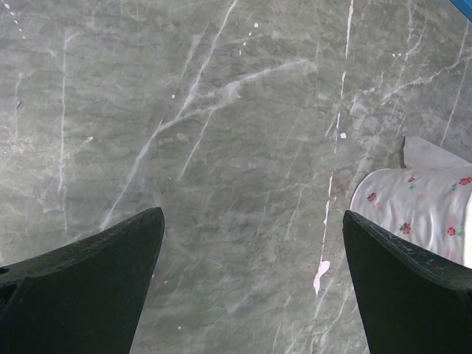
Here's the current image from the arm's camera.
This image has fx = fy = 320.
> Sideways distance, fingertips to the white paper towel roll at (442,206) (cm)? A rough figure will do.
Something like 14 centimetres to the right.
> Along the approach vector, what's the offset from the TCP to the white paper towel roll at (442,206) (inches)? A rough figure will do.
Roughly 2 inches.
